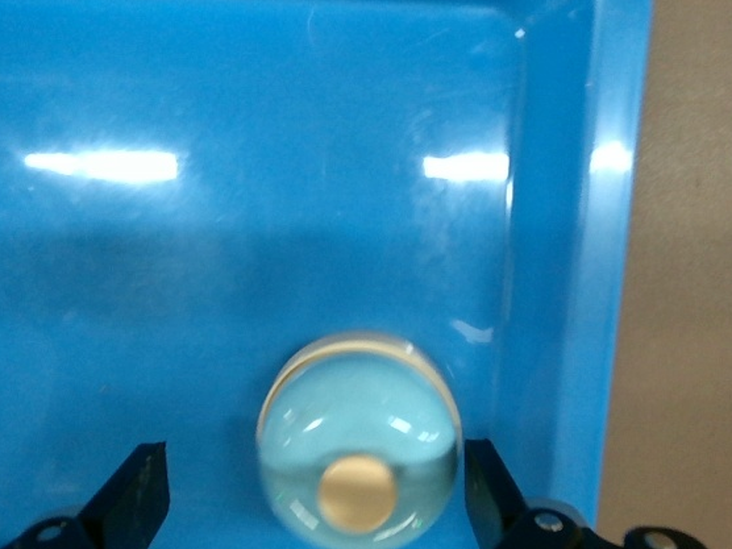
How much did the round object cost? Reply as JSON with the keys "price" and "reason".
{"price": null, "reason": "The price can't be told from the photo."}
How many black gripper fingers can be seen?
Two
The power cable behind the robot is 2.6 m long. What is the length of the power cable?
2.6 m
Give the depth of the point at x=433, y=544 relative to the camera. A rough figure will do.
7 in.
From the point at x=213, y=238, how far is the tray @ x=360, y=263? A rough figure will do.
2 in.
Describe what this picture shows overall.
A shiny blue tray fills most of the view, with a brown surface beyond its right edge. A rounded, clear-looking object with a tan circle in its middle sits in the tray, between two black gripper fingers at the bottom. Bright lights are reflected in the blue plastic.
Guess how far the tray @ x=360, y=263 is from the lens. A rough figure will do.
7 in.
